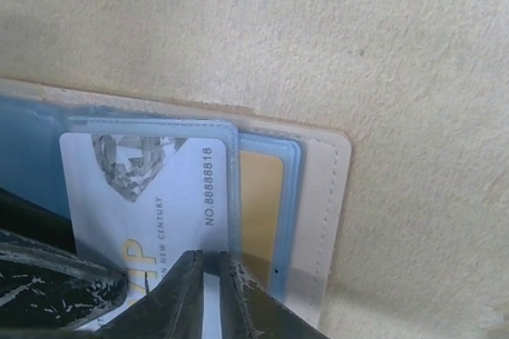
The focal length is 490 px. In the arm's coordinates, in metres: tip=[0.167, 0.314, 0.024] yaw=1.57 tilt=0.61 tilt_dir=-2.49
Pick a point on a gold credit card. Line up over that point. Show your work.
Gold credit card: pixel (261, 167)
Going straight down, the gripper lands at: (228, 246)
Offset right in the picture ≈ 0.011 m
Offset up in the picture ≈ 0.030 m
Picture right, in the arm's axes = (cos(yaw), sin(yaw)) = (cos(1.57), sin(1.57)) = (0.001, 1.000)
Picture up, in the arm's axes = (-sin(yaw), cos(yaw)) = (-1.000, 0.001)
Move = offset right × picture right + offset up × picture up = 0.011 × (0.001, 1.000) + 0.030 × (-1.000, 0.001) = (-0.030, 0.011) m
New position = tip + move = (0.167, 0.314) + (-0.030, 0.011) = (0.137, 0.325) m
Length of the move = √((-0.030)² + 0.011²) = 0.032 m
Lined up to begin with (within 0.02 m)? 0.032 ≥ 0.02, so no
